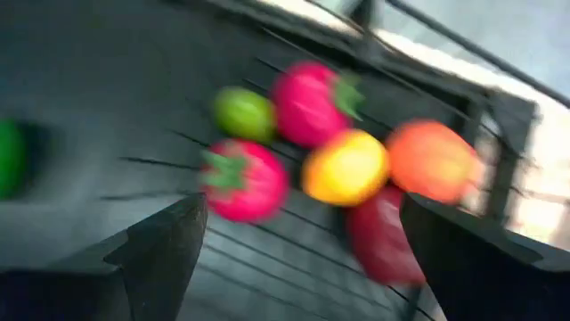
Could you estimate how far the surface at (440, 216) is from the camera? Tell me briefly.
Roughly 84 mm.
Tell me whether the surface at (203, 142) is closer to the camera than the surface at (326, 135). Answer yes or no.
no
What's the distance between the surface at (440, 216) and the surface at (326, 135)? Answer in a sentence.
I'd say 173 mm.
